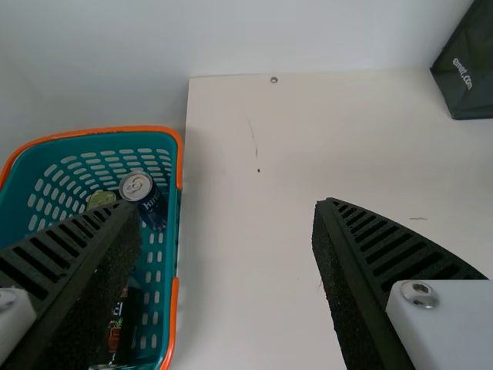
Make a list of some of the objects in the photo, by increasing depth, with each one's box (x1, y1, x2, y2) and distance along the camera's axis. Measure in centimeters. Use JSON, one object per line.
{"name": "dark blue soda can", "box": [119, 170, 168, 231], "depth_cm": 48.3}
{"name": "teal plastic basket", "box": [0, 126, 182, 369], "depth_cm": 52.0}

